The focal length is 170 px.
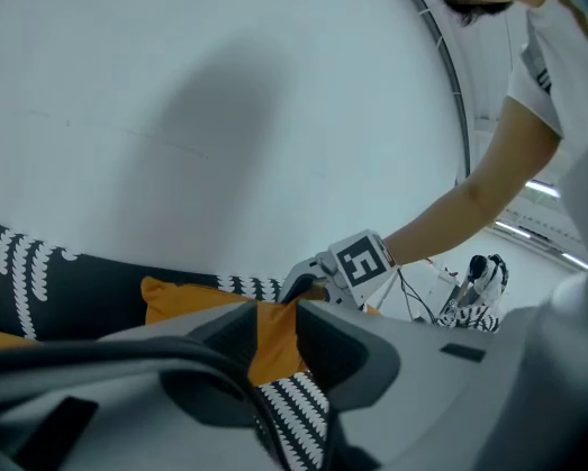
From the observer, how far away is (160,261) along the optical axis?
13.30 inches

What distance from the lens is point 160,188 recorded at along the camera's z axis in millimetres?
284

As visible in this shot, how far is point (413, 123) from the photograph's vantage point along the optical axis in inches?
29.33

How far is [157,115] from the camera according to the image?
8.78 inches

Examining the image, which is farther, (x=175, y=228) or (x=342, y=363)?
(x=175, y=228)

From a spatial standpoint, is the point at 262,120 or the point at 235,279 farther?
the point at 235,279

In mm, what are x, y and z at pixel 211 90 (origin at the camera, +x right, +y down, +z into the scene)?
(-169, -309, 259)

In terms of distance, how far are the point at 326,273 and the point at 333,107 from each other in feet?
1.61

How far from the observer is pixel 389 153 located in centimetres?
68.5

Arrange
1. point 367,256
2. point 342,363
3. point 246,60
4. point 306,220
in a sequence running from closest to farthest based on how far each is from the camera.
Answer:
point 342,363 → point 367,256 → point 246,60 → point 306,220

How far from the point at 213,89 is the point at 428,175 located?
58.76 inches

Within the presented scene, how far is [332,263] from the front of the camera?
0.843 feet

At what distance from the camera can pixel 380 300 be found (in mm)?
1265

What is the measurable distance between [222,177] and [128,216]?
9.03 inches

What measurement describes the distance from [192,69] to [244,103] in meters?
0.14

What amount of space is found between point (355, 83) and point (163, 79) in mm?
590

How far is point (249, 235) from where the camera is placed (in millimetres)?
451

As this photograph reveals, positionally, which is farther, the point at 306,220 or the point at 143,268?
the point at 306,220

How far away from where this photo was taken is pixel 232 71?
0.853 ft

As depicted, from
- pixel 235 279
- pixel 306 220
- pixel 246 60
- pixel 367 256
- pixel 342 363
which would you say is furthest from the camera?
pixel 306 220

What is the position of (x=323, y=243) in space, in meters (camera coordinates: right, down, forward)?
(0.109, 0.030, 0.636)

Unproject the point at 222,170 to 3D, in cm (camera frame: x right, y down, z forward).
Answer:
(-16.3, -14.8, 34.5)

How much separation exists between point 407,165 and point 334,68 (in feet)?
2.26
